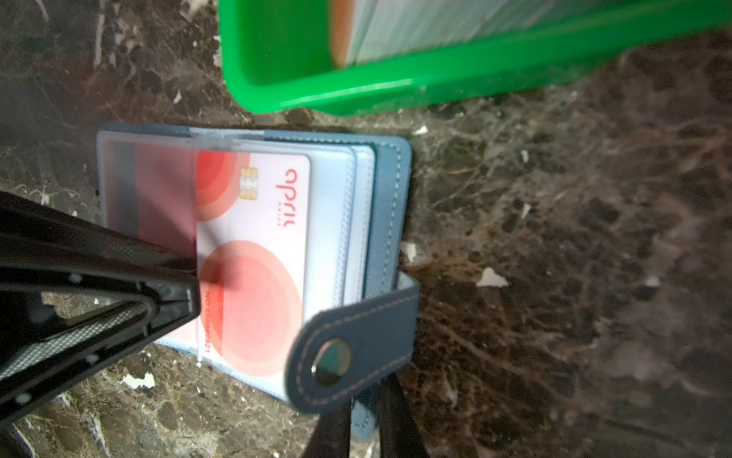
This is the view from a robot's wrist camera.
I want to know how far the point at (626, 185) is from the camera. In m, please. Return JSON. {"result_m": 0.069}
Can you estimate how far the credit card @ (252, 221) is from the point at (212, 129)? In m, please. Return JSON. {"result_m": 0.048}
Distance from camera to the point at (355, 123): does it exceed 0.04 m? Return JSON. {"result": true}
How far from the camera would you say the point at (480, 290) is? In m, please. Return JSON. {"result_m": 0.084}
